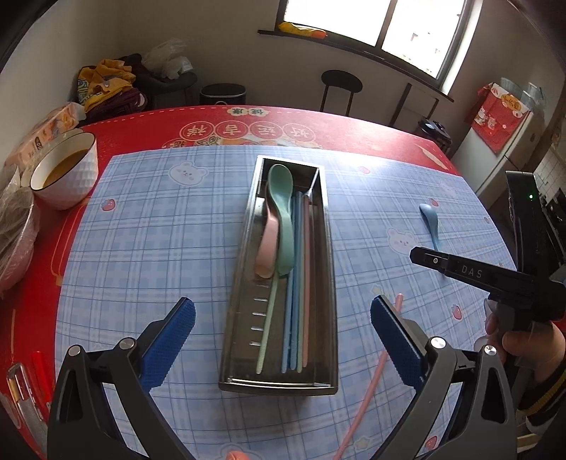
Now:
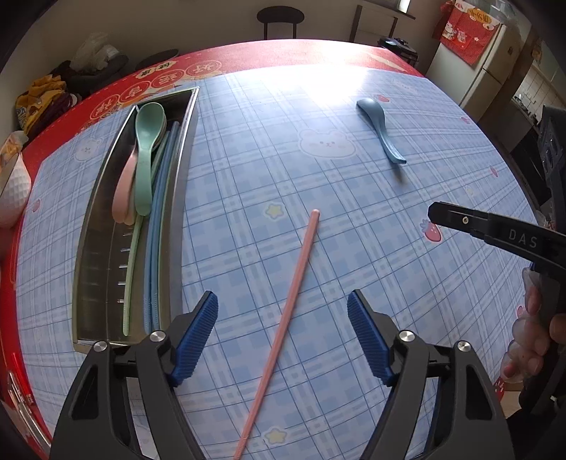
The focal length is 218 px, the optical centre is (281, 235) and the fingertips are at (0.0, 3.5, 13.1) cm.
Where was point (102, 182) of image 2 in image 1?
[250, 233]
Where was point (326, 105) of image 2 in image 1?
[401, 206]
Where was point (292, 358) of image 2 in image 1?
[381, 387]
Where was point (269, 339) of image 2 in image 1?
[370, 375]
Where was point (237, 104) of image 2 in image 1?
[341, 189]
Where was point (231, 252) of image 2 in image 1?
[351, 316]
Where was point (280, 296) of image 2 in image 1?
[379, 348]
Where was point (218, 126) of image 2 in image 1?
[330, 207]
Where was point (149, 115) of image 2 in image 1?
[280, 178]
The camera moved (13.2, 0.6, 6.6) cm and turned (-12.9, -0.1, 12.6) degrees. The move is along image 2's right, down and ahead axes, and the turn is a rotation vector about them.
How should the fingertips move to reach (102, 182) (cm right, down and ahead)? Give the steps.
Match in image 1: (250, 233)
Lens distortion: too large to triangulate
Depth by eye: about 15.2 cm
Right of the camera: about -17.1 cm
Down from the camera: about -5.1 cm
From the fingertips = (right, down, depth) - fingertips = (-17.1, -5.1, 15.2) - (0.0, 3.5, 13.1) = (-17.1, -8.6, 2.1) cm
Is that point where the fingertips would close? no
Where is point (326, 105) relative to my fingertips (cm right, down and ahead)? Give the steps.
Match in image 1: (401, 206)
Lens distortion: too large to triangulate
Depth by eye: about 26.2 cm
Right of the camera: about 6.4 cm
Down from the camera: about -18.2 cm
From the fingertips = (right, down, depth) - fingertips = (6.4, -18.2, 26.2) - (0.0, 3.5, 13.1) = (6.4, -21.7, 13.1) cm
Is that point where the fingertips would close? no
